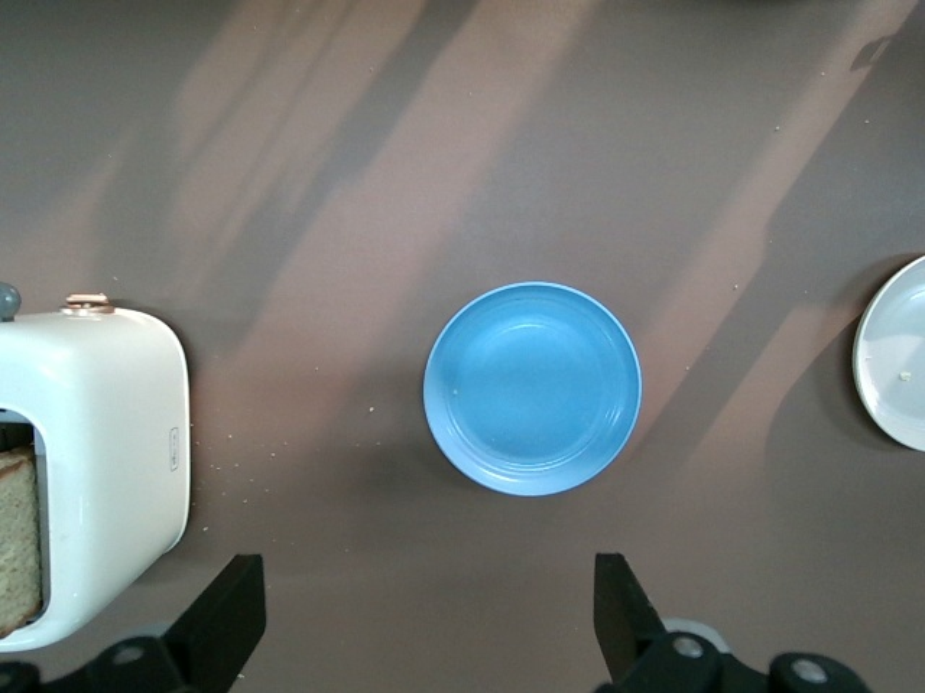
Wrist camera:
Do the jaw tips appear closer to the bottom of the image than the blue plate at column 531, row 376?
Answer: Yep.
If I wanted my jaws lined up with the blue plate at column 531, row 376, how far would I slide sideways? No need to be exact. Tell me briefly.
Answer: Looks like 70 mm to the right.
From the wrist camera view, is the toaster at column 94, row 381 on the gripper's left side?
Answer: Yep.
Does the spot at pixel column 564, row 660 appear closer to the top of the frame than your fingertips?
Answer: Nope.
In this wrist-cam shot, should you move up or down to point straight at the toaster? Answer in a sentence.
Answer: Go up.
